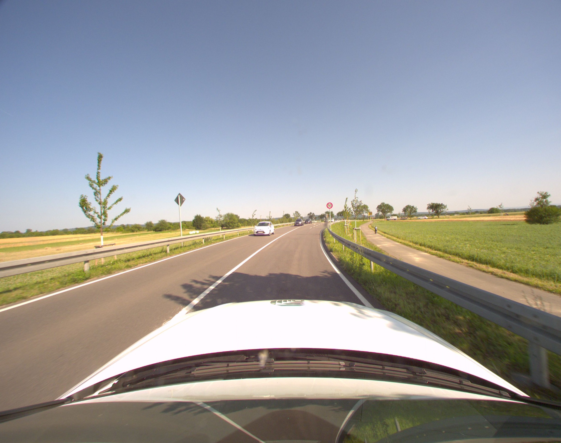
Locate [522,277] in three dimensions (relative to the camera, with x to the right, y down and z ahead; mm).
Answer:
(11265, 2661, 9935)

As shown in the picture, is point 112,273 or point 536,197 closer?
point 112,273

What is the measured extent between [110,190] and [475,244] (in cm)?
2693

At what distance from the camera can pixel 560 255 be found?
12.9 meters

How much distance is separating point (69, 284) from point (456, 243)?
85.0 feet

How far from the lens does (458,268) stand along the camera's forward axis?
496 inches

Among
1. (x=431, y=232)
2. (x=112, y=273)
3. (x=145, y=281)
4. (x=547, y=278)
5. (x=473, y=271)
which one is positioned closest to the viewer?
(x=145, y=281)

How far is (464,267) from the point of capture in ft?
41.4

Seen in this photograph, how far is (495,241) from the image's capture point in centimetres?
2007

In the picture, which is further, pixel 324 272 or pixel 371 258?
pixel 324 272

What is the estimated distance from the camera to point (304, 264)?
7.34 metres

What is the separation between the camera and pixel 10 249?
5276cm

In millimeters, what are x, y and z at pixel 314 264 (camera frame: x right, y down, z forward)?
(1041, 1509, 7332)

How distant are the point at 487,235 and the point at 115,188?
34059mm

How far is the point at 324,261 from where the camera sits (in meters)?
7.74

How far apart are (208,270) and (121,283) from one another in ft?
6.92

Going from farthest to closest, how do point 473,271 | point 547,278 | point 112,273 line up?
point 473,271
point 547,278
point 112,273

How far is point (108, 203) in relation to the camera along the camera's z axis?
9572 millimetres

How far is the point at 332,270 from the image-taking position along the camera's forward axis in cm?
642

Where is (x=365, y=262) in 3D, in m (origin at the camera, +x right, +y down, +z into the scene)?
(2.66, 1.36, 6.91)

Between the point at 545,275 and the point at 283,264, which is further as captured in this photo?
the point at 545,275

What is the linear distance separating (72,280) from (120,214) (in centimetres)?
626

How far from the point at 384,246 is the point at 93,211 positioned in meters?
23.4
